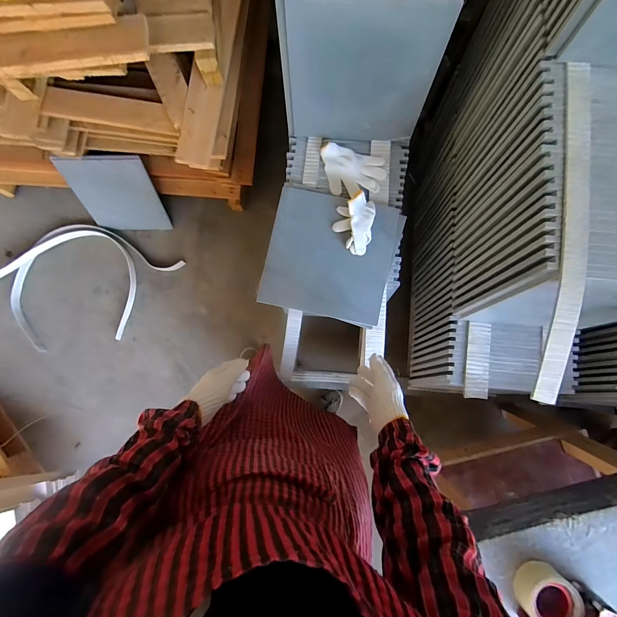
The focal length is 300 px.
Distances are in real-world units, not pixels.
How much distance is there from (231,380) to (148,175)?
0.924m

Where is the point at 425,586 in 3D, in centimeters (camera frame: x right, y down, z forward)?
(10.4, 24.7, 26.9)

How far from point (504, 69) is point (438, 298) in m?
0.515

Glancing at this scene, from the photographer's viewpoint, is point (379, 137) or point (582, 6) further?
point (379, 137)

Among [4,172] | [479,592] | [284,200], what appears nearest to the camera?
[479,592]

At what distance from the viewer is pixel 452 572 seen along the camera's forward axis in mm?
276

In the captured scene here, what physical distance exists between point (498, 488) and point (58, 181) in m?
1.893

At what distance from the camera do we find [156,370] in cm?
123.9

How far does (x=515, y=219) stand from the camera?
0.552 m

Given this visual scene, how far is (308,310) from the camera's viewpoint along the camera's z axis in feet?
2.578

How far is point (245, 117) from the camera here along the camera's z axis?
1.106 metres

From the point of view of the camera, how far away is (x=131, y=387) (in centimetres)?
123.9

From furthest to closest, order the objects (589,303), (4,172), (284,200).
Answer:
(4,172), (284,200), (589,303)

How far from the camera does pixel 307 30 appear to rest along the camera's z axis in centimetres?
60.1

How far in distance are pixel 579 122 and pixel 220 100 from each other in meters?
0.774

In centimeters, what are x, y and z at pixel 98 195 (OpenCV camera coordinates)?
(-77.1, -41.2, 111.2)

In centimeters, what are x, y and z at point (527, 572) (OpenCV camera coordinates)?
(40.4, 48.8, 56.1)

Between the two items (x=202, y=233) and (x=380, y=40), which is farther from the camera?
(x=202, y=233)

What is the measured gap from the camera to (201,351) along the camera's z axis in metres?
1.263

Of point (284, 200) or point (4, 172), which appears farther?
point (4, 172)

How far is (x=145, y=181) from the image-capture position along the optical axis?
1.091 m

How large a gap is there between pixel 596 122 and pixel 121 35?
89.2cm

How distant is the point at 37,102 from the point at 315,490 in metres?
1.110
